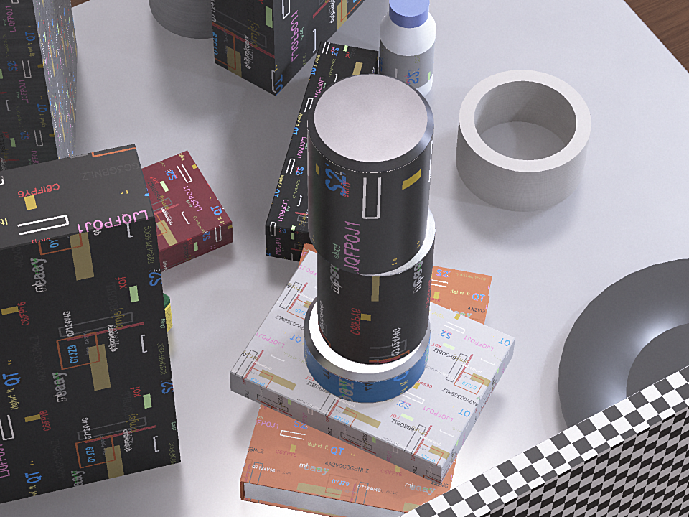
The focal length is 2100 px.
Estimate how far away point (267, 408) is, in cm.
143.2
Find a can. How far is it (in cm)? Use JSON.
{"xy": [369, 172], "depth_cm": 120.4}
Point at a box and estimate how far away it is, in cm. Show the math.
Position in the image: (184, 211)
Endpoints: (161, 161), (200, 255)
Apparent size = √((200 - 161)² + (255 - 161)²) = 102 px
Real size ≈ 7.9 cm
Depth = focal length · real size / apparent size = 2100 · 7.9 / 102 = 162.6 cm
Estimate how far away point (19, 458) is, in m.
1.377
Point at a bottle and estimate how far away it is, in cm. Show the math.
Position in the image: (408, 43)
Endpoints: (380, 46), (434, 48)
Apparent size = √((434 - 380)² + (48 - 46)²) = 54 px
Real size ≈ 4.1 cm
Depth = focal length · real size / apparent size = 2100 · 4.1 / 54 = 159.4 cm
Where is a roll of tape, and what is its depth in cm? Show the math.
Position in the image: (529, 106)
Endpoints: (517, 211), (529, 70)
Apparent size = √((529 - 517)² + (211 - 70)²) = 142 px
Real size ≈ 10.9 cm
Depth = focal length · real size / apparent size = 2100 · 10.9 / 142 = 161.2 cm
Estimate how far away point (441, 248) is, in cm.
154.5
